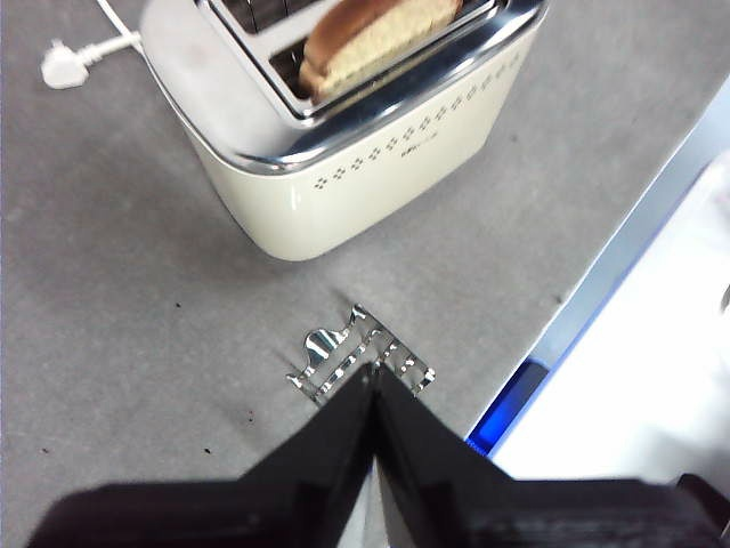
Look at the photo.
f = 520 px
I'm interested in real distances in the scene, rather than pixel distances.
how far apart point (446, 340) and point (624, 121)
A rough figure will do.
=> approx. 29 cm
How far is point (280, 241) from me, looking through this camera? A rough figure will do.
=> approx. 40 cm
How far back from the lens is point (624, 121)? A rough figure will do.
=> approx. 52 cm
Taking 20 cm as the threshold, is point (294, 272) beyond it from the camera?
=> yes
